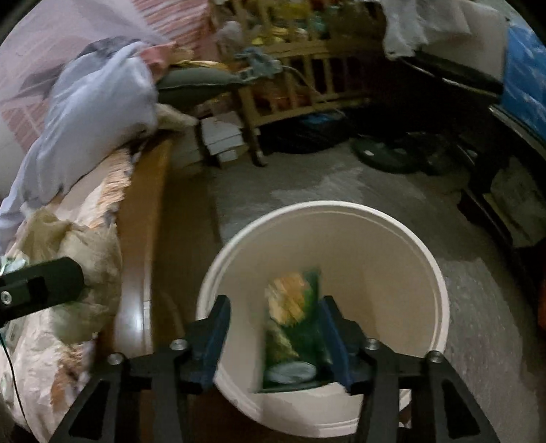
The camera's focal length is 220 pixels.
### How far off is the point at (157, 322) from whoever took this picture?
About 14.4 cm.

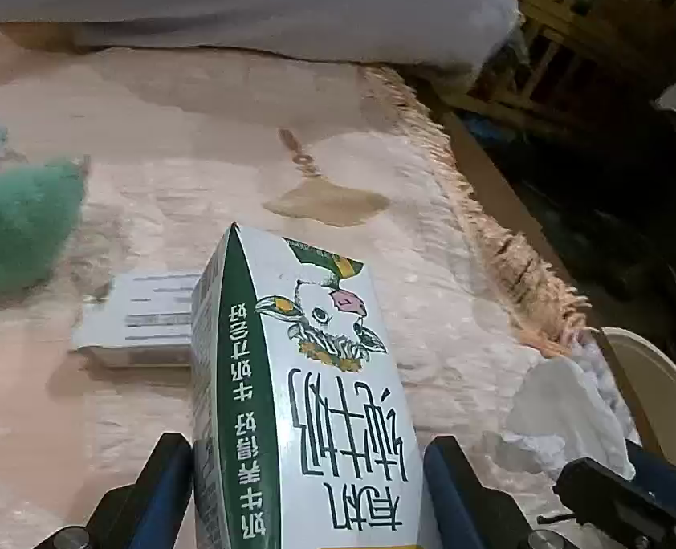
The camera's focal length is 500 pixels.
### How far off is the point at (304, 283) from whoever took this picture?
About 12.7 cm.

